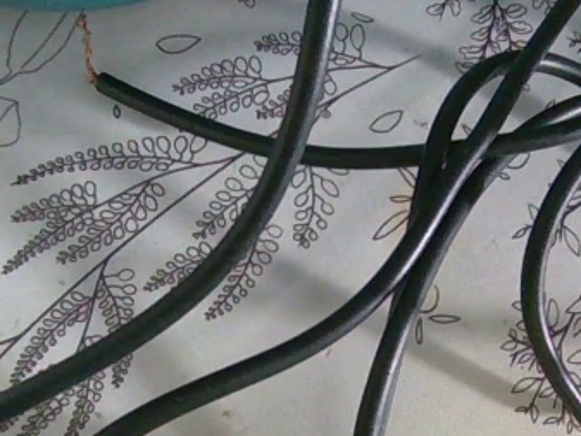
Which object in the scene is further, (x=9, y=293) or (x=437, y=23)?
(x=437, y=23)

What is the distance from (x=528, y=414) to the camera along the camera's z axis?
10.0 centimetres

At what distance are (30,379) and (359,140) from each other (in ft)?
0.204

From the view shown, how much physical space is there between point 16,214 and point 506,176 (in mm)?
78

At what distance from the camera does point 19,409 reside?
0.088 meters

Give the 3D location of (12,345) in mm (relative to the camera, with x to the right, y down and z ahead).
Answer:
(-39, 18, 97)

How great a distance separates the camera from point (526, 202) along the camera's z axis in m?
0.113

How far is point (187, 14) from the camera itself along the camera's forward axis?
118 mm

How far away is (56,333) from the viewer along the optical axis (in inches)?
3.87

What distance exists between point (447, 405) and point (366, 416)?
0.053 feet

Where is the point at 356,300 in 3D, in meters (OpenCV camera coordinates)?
(0.009, 0.012, 0.094)

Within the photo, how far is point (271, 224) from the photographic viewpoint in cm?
10.7

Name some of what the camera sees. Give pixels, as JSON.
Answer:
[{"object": "cables", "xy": [261, 209]}]

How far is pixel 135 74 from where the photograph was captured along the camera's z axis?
11.4 cm

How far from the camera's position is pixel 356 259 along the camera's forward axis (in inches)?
4.19
